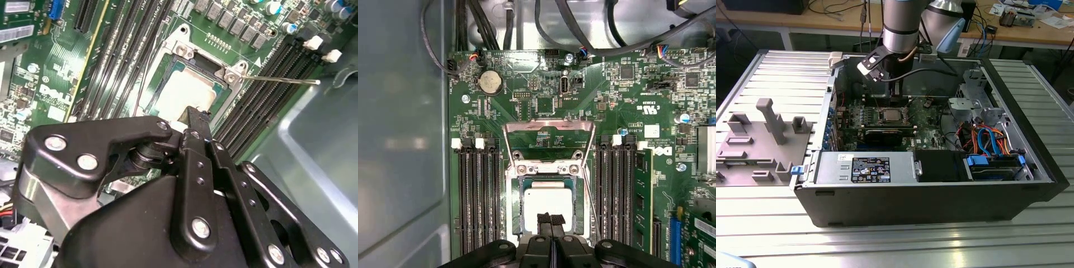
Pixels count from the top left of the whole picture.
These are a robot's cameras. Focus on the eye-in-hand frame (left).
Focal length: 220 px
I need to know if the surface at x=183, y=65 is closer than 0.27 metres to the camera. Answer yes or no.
Yes
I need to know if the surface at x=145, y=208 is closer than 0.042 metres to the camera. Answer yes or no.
No
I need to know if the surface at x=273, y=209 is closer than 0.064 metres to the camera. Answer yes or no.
No
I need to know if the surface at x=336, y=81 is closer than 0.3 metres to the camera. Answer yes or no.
Yes
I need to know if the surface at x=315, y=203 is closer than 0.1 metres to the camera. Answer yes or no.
No
